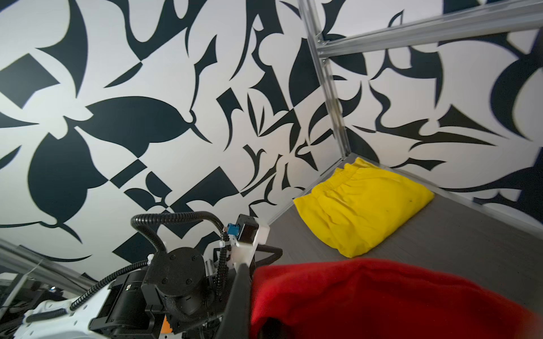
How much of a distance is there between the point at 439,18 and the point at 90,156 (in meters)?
0.79

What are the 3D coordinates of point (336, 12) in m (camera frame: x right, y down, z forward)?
(0.197, -0.385, 0.495)

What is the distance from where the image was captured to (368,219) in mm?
546

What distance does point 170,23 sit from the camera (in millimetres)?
449

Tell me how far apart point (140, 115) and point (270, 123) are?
0.38m

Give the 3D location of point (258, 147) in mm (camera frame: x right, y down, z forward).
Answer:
(-7, -76, 669)

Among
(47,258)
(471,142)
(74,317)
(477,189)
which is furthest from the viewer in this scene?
(47,258)

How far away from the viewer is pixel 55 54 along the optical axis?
39.9 cm

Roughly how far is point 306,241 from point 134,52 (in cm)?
68.4

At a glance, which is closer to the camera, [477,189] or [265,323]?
[265,323]

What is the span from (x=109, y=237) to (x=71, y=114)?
1.151 feet

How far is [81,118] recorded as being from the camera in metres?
0.46

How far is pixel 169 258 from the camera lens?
8.82 inches

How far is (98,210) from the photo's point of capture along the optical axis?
0.55 m

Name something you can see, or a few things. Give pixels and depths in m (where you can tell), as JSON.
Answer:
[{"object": "yellow shorts", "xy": [361, 205], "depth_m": 0.577}, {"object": "red shorts", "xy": [382, 293]}]

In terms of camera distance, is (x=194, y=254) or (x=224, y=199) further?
(x=224, y=199)

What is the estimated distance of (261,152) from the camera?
68.1 centimetres

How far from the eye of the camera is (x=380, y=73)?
0.50m
